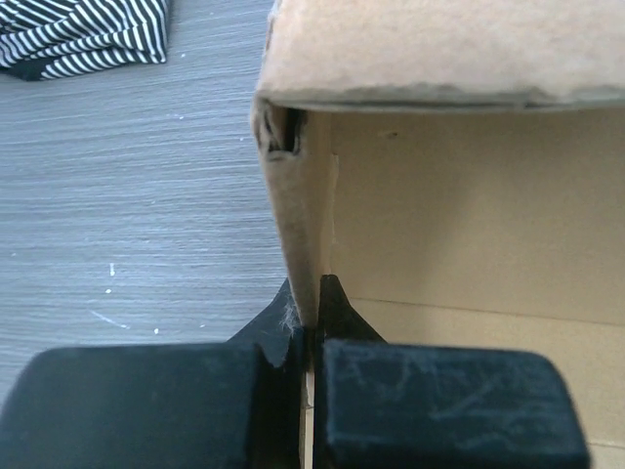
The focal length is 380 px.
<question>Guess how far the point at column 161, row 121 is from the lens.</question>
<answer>13.6 inches</answer>
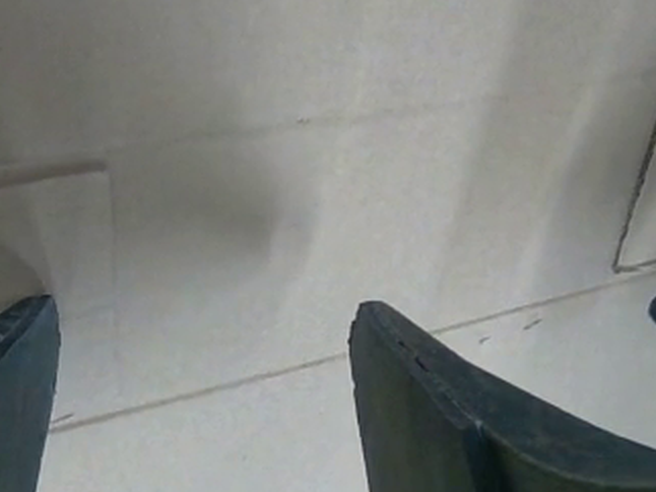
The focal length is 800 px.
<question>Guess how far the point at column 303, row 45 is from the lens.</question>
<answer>5.8 inches</answer>
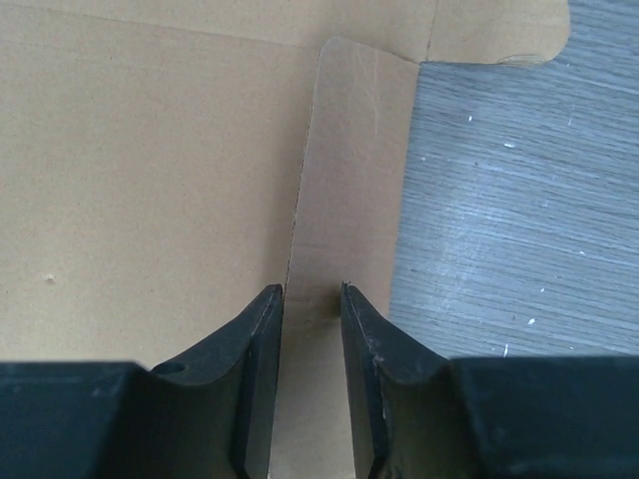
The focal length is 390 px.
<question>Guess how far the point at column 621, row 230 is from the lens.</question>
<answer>7.2 inches</answer>
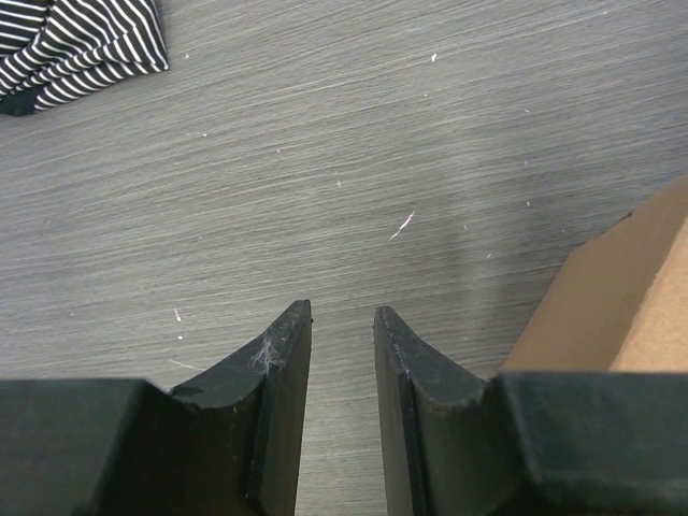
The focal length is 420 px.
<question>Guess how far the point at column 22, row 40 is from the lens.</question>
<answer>13.8 inches</answer>
